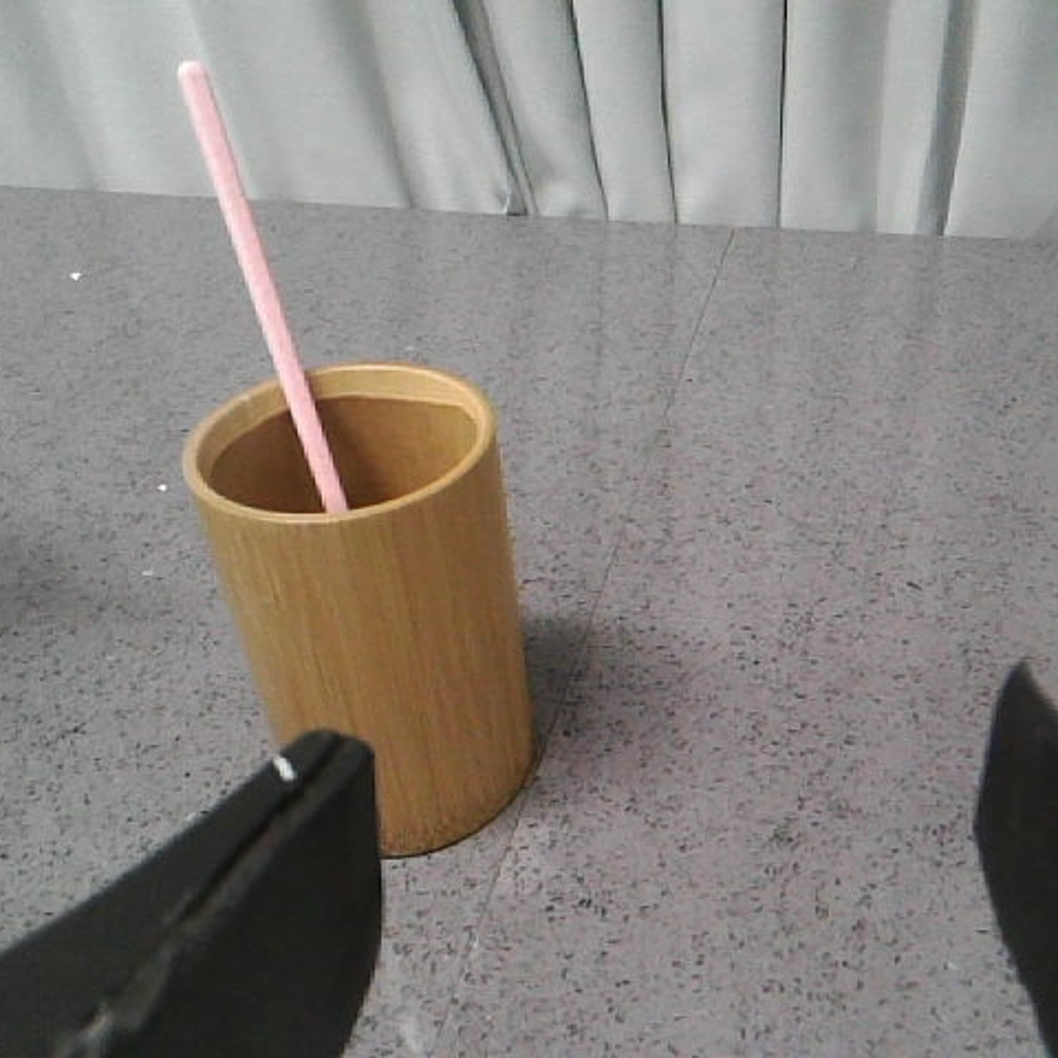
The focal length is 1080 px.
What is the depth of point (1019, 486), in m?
0.489
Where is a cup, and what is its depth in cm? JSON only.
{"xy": [375, 611], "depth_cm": 28.3}
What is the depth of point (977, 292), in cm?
64.8
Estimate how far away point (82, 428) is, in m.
0.552
